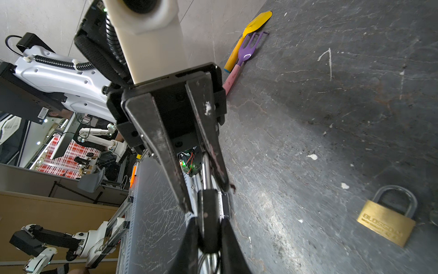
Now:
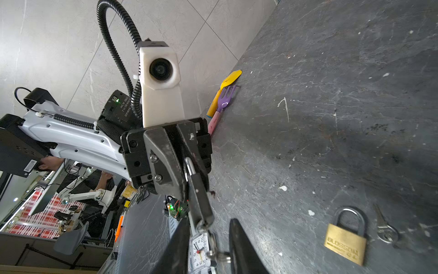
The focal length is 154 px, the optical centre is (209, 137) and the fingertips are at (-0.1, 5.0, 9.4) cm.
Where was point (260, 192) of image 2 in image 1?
[284, 159]
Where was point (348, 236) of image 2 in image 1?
[391, 216]
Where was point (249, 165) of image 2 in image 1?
[272, 129]
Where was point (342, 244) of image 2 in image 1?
[381, 222]
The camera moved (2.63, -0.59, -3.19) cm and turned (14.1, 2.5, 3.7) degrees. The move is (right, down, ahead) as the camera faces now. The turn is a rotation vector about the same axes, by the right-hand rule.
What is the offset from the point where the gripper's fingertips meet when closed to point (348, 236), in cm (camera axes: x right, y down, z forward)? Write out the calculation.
Same point in image 1: (391, 216)
Lens distortion: small
Without the rotation = (391, 216) rotated by (-14.1, -2.5, -3.7) degrees = (410, 251)
Parallax in x = 410 - 348 = 62 px
Pixels from centre = 410 - 209 = 201 px
Depth = (focal length * move right - pixels from centre * move ahead) / parallax = (154 * 2.63 - 201 * (-3.19)) / 62 = (405.02 - (-641.19)) / 62 = 1046.21 / 62 = 16.9 cm
Right of the camera ~ 15.4 cm
Down from the camera ~ 10.2 cm
Offset = (right, down, depth) - fingertips = (15.4, 10.2, 16.9) - (-0.1, 5.0, 9.4) = (15.5, 5.2, 7.5) cm
Between the fingers? no
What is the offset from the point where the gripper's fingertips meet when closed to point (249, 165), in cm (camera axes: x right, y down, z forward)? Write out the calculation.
Same point in image 1: (272, 129)
Lens distortion: small
Without the rotation = (272, 129) rotated by (-14.1, -2.5, -3.7) degrees = (266, 163)
Parallax in x = 266 - 249 = 17 px
Pixels from centre = 266 - 209 = 57 px
Depth = (focal length * move right - pixels from centre * move ahead) / parallax = (154 * 2.63 - 57 * (-3.19)) / 17 = (405.02 - (-181.83)) / 17 = 586.85 / 17 = 34.5 cm
Right of the camera ~ 8.9 cm
Down from the camera ~ 6.1 cm
Offset = (right, down, depth) - fingertips = (8.9, 6.1, 34.5) - (-0.1, 5.0, 9.4) = (9.0, 1.1, 25.1) cm
Between the fingers? no
